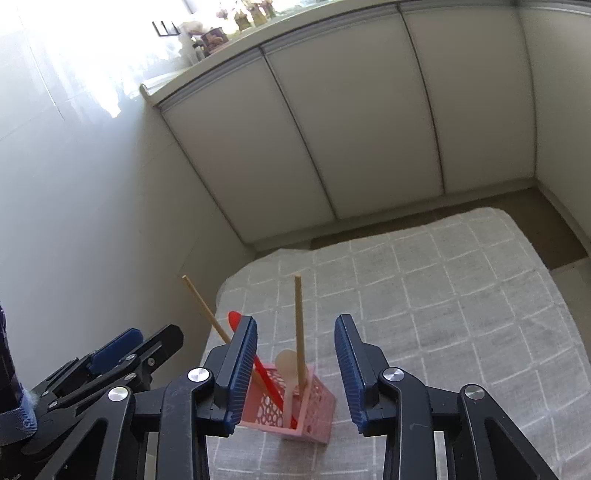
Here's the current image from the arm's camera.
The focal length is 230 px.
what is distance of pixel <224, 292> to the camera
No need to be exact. 47 centimeters
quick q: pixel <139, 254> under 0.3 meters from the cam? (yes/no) no
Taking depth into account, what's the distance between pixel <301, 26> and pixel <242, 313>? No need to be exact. 64 centimeters
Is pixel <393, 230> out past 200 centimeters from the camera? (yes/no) no
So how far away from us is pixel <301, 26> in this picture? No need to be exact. 45 centimeters
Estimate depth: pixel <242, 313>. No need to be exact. 42 centimeters
